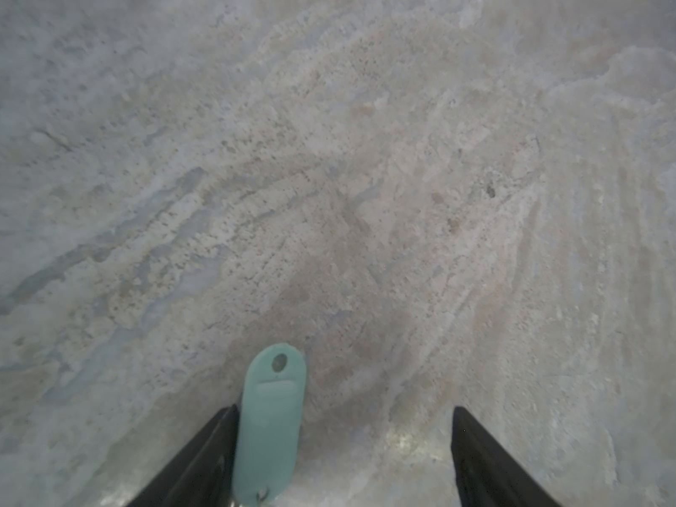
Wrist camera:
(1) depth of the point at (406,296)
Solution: ~11.7cm
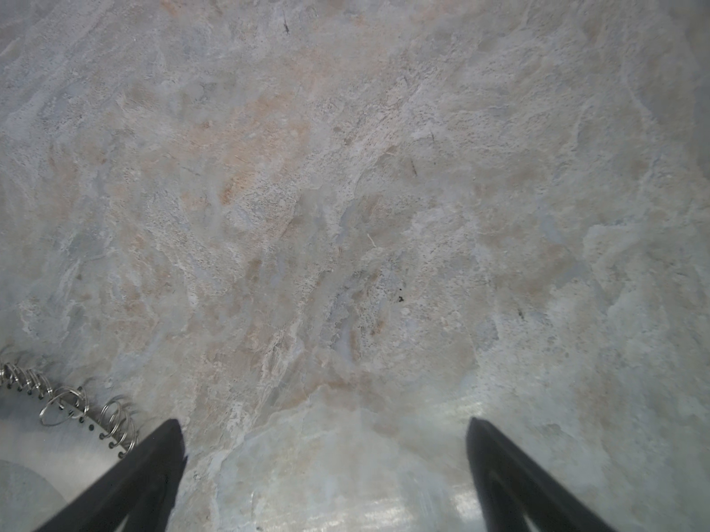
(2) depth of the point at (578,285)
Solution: ~21.6cm
